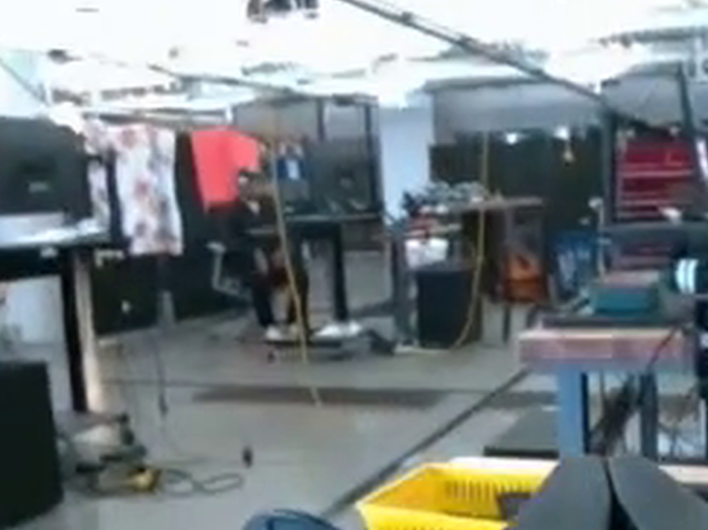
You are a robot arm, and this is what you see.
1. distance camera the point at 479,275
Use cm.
Somewhere near 570 centimeters.
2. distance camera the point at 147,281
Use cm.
Somewhere near 615 centimeters.
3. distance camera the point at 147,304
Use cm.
Somewhere near 616 centimeters.
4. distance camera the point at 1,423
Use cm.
Somewhere near 364 centimeters.
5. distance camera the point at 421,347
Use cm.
Somewhere near 610 centimeters.
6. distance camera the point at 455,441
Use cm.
Somewhere near 414 centimeters.
